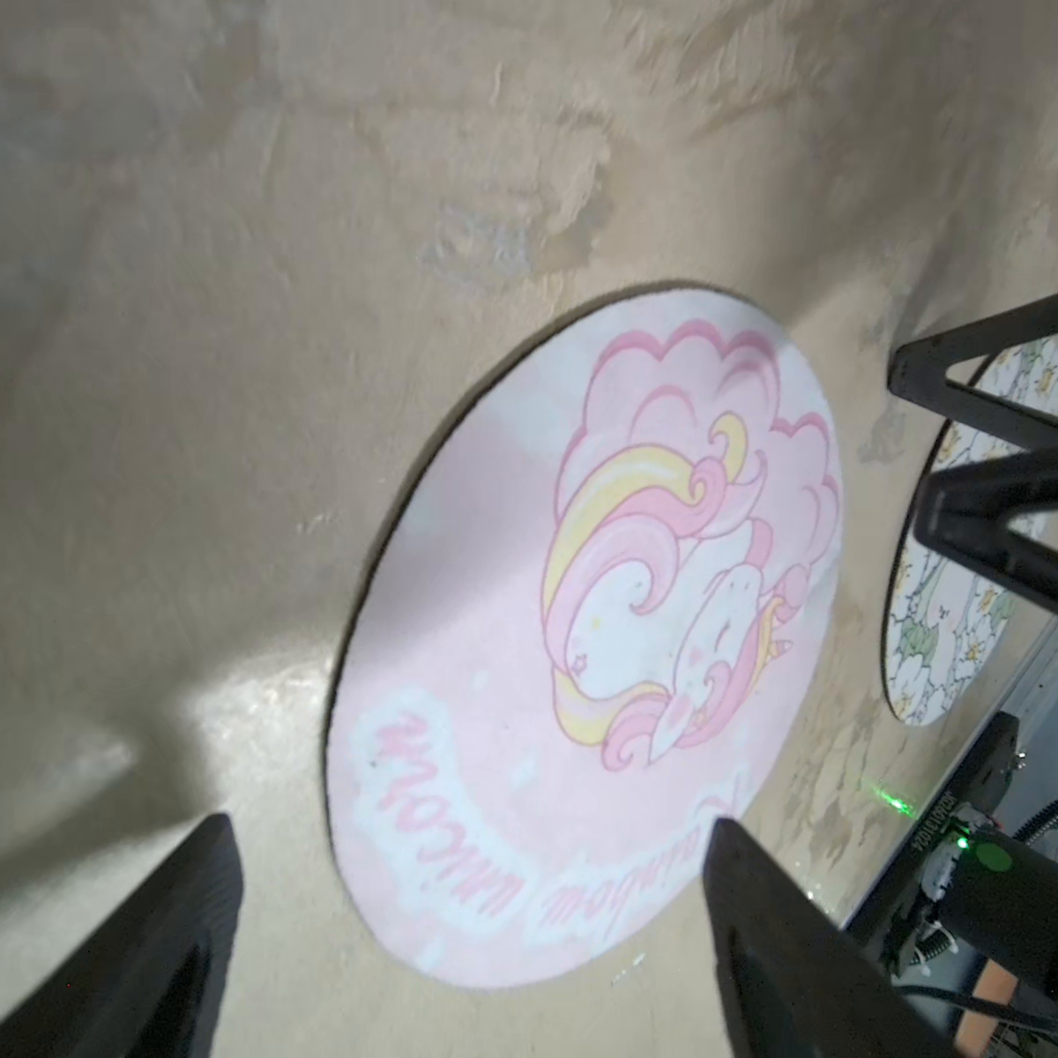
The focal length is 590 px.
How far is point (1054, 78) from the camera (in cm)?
21.0
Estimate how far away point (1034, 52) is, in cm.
19.7
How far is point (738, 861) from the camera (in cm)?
8.5
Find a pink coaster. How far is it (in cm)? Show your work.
Location: (588, 637)
Opposite edges: (432, 975), (743, 302)
Apparent span = √((743 − 432)² + (975 − 302)²) = 741 px
Physical span ≈ 17.0 cm
Distance from the camera = focal length × physical span ÷ apparent span = 590 × 17.0 ÷ 741 = 13.5 cm
